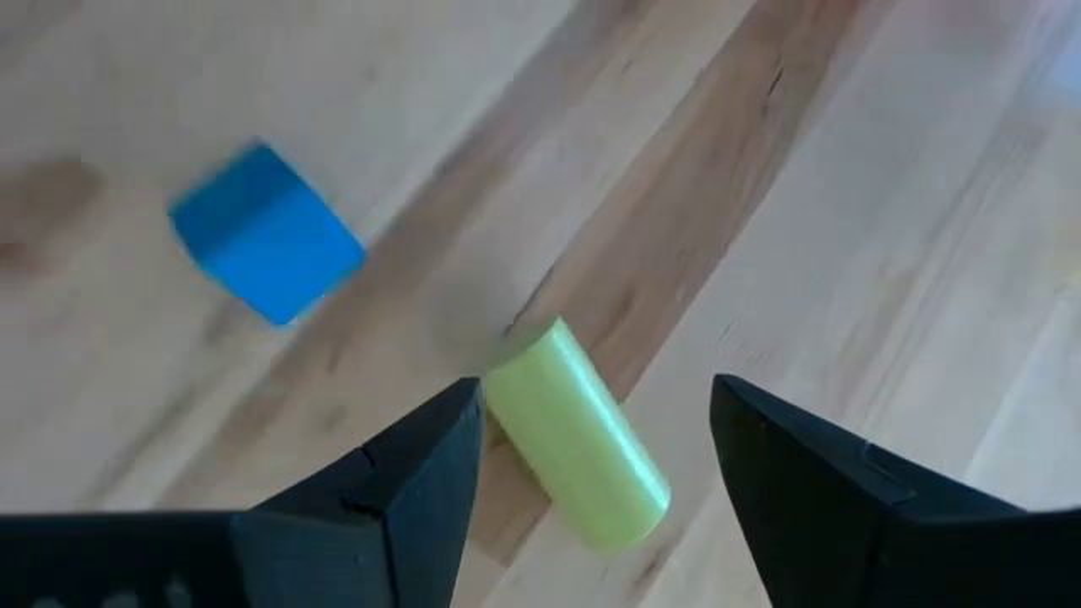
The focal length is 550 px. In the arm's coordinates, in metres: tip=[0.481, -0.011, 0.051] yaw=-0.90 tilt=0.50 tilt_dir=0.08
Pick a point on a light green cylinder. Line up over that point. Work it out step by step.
Light green cylinder: at (575, 438)
Spot straight below the gripper: (555, 383)
Gap right in the image ≈ 0.006 m
Gap up in the image ≈ -0.015 m
Image right, in the arm's axes = (cos(yaw), sin(yaw)) = (cos(-0.90), sin(-0.90)) = (0.622, -0.783)
Image up, in the arm's axes = (-sin(yaw), cos(yaw)) = (0.783, 0.622)
Move = gap right × image right + gap up × image up = 0.006 × (0.622, -0.783) + (-0.015) × (0.783, 0.622) = (-0.008, -0.014) m
Goal = tip + move = (0.481, -0.011) + (-0.008, -0.014) = (0.473, -0.025) m
Distance to move = √((-0.008)² + (-0.014)²) = 0.016 m
Lined up before moving (within 0.02 m)? 0.016 < 0.02, so yes
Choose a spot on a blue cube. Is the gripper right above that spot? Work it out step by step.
Blue cube: at (264, 232)
Spot straight below the gripper: (555, 383)
Gap right in the image ≈ -0.070 m
Gap up in the image ≈ 0.036 m
Image right, in the arm's axes = (cos(yaw), sin(yaw)) = (cos(-0.90), sin(-0.90)) = (0.622, -0.783)
Image up, in the arm's axes = (-sin(yaw), cos(yaw)) = (0.783, 0.622)
Move = gap right × image right + gap up × image up = -0.070 × (0.622, -0.783) + 0.036 × (0.783, 0.622) = (-0.015, 0.077) m
Goal = tip + move = (0.481, -0.011) + (-0.015, 0.077) = (0.466, 0.066) m
Distance to move = √((-0.015)² + 0.077²) = 0.078 m
Lined up (within 0.02 m)? 0.078 ≥ 0.02, so no
